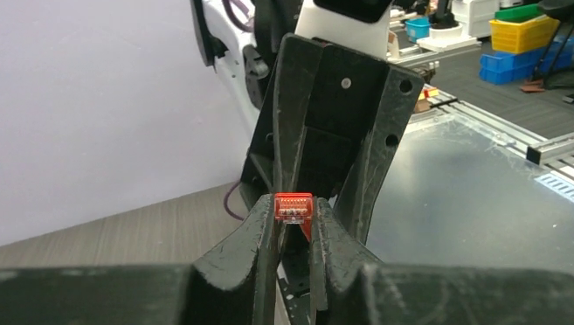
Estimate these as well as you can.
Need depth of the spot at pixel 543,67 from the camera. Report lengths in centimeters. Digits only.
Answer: 330.8
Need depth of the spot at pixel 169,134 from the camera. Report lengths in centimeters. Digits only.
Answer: 78.5
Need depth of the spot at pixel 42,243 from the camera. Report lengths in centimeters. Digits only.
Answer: 74.9
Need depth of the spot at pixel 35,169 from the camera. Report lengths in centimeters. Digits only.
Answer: 75.0
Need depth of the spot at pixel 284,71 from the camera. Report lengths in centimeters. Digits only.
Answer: 20.1
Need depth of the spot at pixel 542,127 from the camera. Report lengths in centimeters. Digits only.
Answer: 250.6
